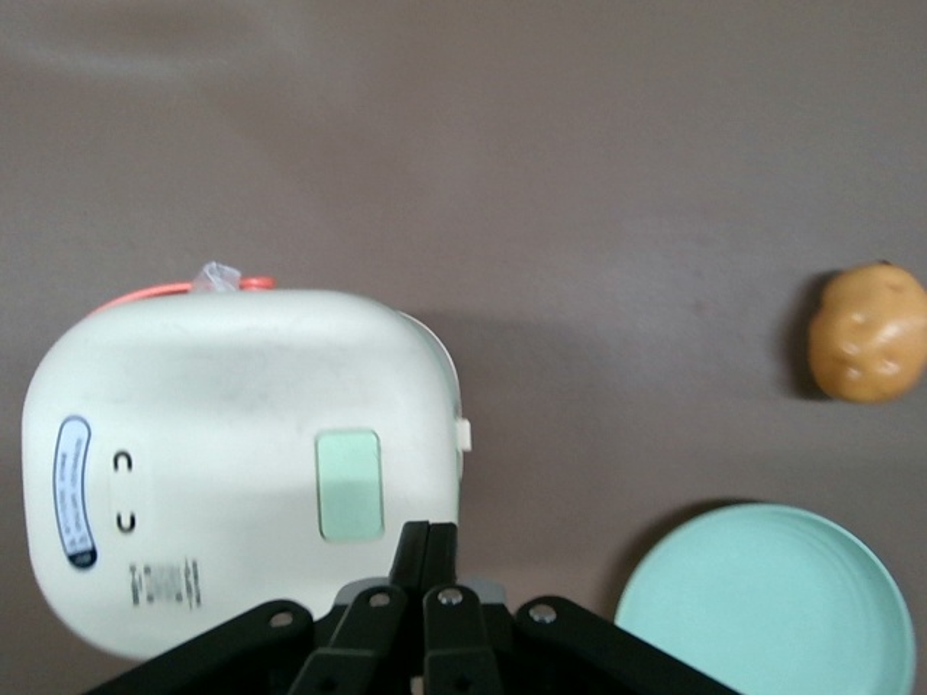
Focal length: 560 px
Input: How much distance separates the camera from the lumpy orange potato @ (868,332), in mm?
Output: About 339 millimeters.
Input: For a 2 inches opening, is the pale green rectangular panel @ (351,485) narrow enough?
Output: Yes
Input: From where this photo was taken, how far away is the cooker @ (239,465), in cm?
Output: The depth is 22 centimeters.
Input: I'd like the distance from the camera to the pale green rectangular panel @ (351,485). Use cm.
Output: Close to 22 centimeters.
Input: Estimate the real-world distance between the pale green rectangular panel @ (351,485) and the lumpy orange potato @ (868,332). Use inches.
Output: It comes to 13 inches.
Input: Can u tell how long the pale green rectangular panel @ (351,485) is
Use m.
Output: I'd guess 0.04 meters.
